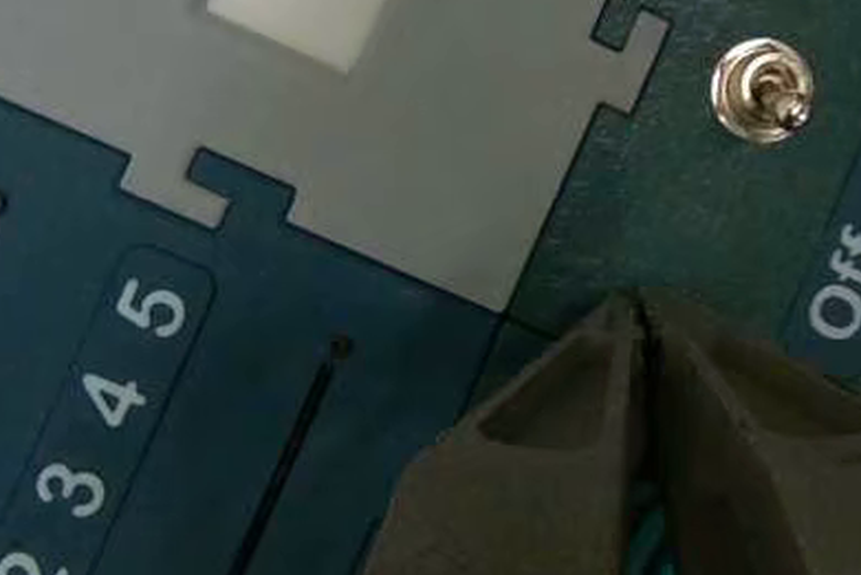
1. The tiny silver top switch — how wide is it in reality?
17 mm.
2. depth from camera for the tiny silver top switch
154 mm.
